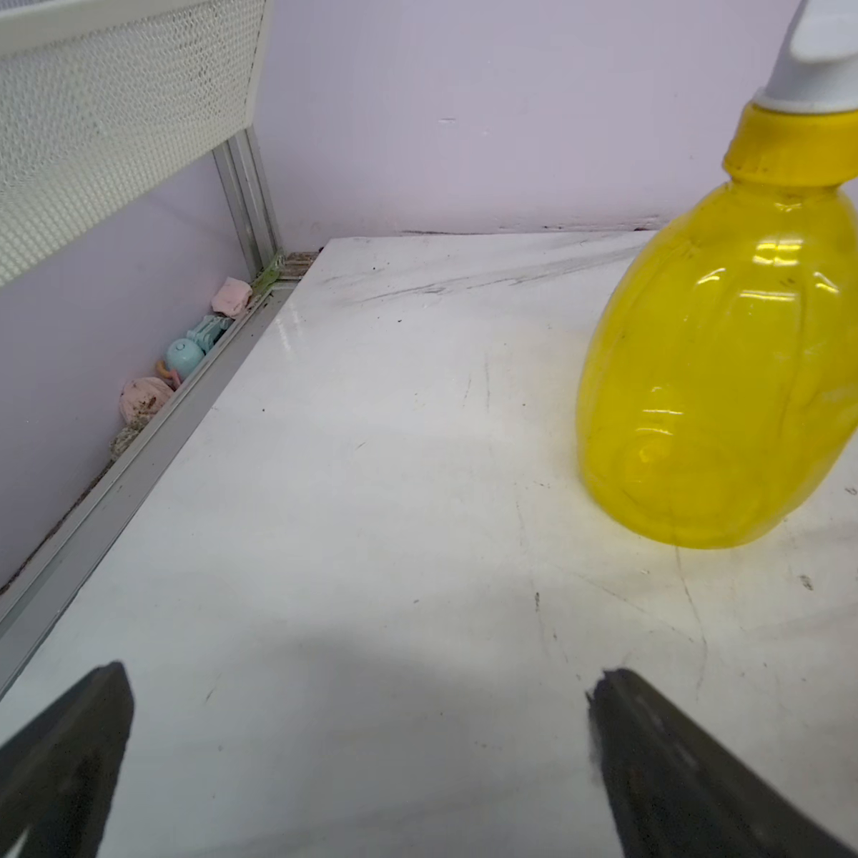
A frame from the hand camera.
Prompt: Left or right: which way must the jaws travel to line up with the yellow spray bottle at (733,367)?
a. left
b. right
Response: b.

Prompt: Along the direction of approach, how far does the yellow spray bottle at (733,367) lie ahead of the tips?
a. 7.3 cm
b. 3.7 cm
Response: a.

Prompt: Before grasping, in my camera's picture, do I need to go up or down to point straight at the yellow spray bottle at (733,367)?
a. up
b. down
Response: a.

